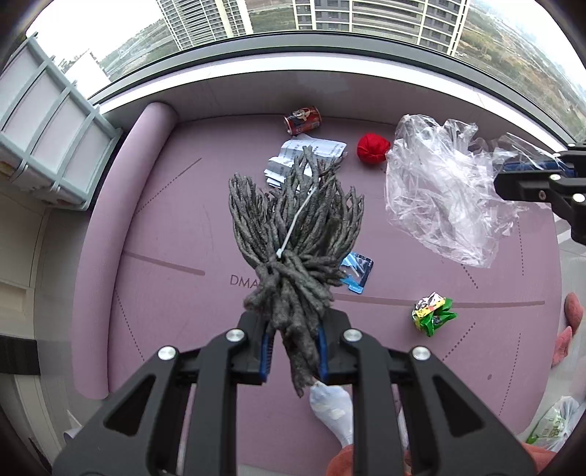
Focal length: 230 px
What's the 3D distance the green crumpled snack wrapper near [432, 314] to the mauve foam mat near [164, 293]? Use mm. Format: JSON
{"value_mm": 623}
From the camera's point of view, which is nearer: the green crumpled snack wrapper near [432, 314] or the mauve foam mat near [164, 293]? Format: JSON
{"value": "green crumpled snack wrapper"}
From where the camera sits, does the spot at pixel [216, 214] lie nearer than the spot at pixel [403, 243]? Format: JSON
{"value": false}
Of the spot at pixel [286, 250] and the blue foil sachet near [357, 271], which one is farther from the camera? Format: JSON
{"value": "blue foil sachet near [357, 271]"}
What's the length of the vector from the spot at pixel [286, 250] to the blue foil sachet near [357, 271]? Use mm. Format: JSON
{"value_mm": 371}
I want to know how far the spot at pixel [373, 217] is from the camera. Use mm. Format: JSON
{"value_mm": 492}
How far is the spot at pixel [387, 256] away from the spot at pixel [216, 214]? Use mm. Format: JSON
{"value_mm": 419}
